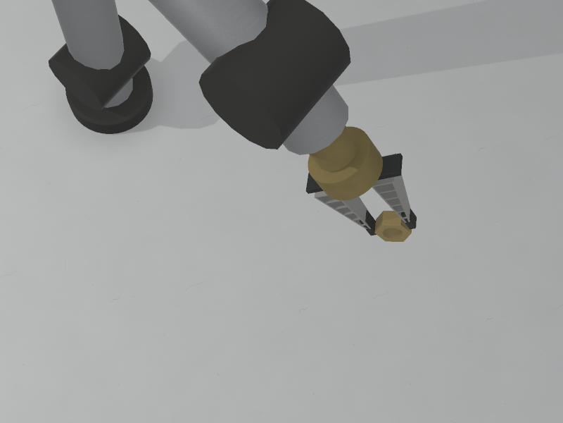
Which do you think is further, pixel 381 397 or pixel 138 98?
pixel 138 98

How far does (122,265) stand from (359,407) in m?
0.34

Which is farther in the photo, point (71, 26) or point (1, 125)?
point (1, 125)

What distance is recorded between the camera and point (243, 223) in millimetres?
1083

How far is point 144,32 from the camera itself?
1.17m

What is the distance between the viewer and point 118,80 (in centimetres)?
101.9

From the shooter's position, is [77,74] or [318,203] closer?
[77,74]

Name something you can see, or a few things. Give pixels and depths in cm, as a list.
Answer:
- nut (391,227): 83.8 cm

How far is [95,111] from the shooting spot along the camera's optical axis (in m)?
1.09

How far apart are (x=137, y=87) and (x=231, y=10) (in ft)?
1.56

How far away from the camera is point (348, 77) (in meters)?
1.16

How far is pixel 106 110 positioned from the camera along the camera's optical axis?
1088mm

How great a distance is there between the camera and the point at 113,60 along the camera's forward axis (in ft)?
3.26

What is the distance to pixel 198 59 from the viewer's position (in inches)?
45.63

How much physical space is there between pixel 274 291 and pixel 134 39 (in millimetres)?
353

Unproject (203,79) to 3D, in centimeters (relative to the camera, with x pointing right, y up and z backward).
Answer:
(-6.1, 10.4, -66.4)

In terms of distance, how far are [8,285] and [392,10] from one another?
64.4 cm

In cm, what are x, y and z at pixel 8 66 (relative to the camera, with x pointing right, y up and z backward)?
(-37.1, 19.6, -114.1)
